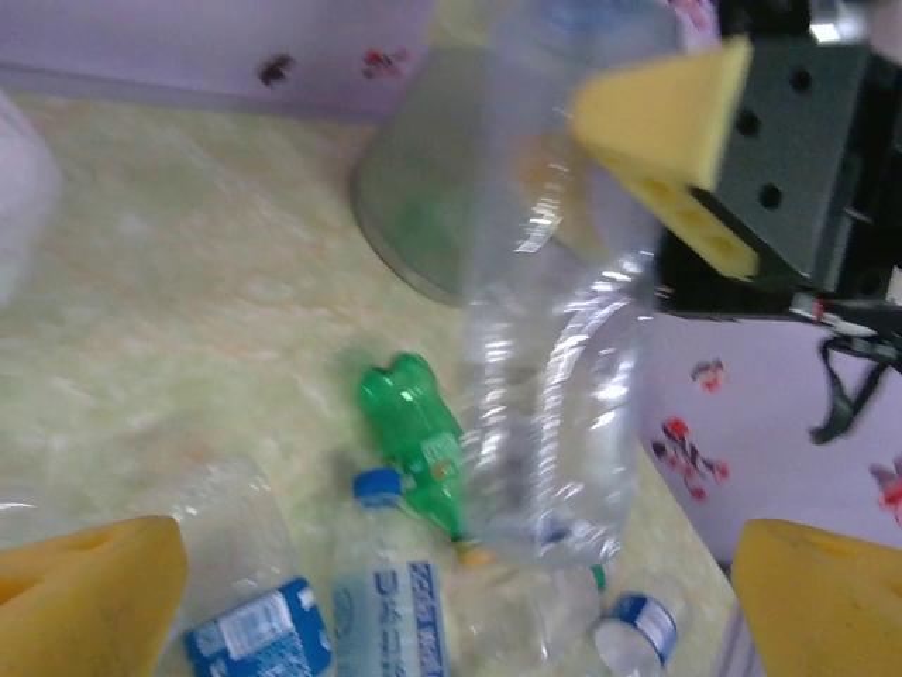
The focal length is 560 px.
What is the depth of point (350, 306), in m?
0.49
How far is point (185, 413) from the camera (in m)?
0.35
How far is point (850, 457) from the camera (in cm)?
62.7
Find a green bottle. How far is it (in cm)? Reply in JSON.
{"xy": [415, 429], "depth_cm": 40.1}
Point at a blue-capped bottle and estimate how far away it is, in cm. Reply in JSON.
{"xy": [389, 628], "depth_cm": 30.5}
